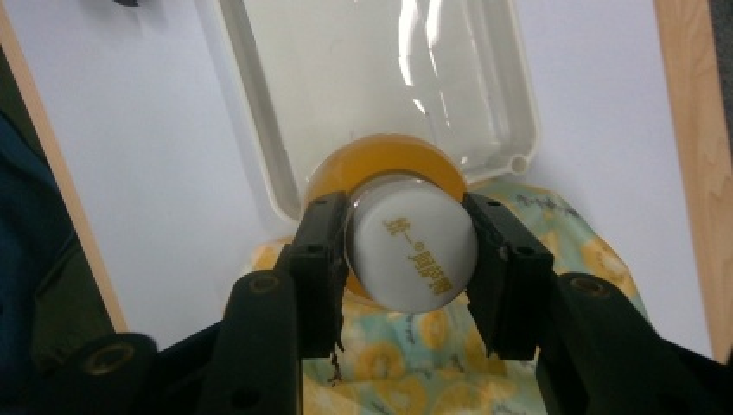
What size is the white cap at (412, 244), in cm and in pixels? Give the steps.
True size ≈ 3.2 cm
Edge pixels: (412, 178), (412, 312)
Apparent size = 312 - 178 = 134 px
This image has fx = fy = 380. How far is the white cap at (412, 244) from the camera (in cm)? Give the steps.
Depth = focal length * true size / apparent size = 380 * 3.2 / 134 = 9.1 cm
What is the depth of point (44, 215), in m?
0.337
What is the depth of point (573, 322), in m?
0.063
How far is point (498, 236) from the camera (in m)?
0.085
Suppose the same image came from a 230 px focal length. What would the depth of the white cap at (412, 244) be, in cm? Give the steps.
Depth = focal length * true size / apparent size = 230 * 3.2 / 134 = 5.5 cm
